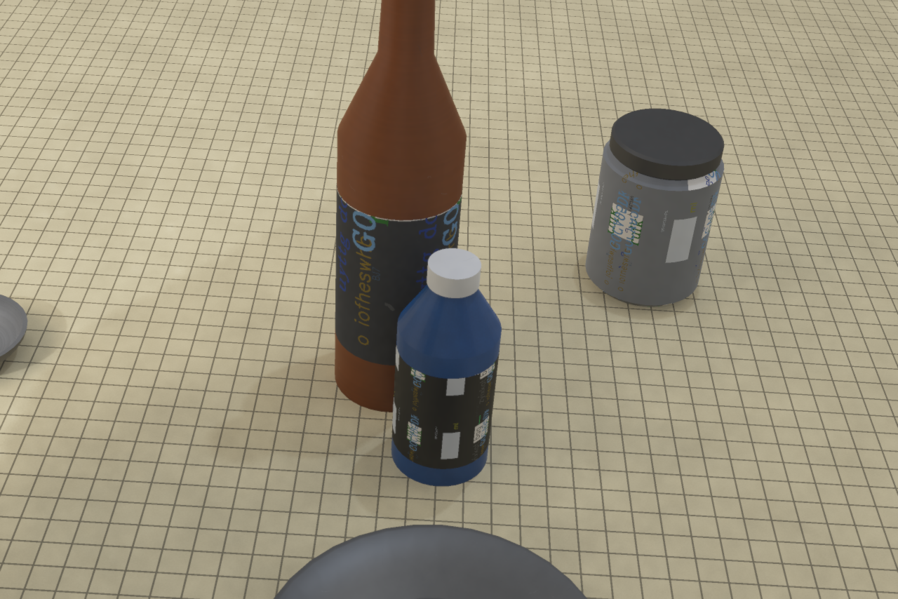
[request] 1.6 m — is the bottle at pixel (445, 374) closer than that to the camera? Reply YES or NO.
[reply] YES
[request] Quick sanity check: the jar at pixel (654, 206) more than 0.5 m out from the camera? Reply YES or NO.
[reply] YES
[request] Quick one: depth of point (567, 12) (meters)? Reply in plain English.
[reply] The camera is 1.336 m from point (567, 12).
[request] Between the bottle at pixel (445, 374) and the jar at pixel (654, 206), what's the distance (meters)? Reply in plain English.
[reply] Close to 0.238 m.
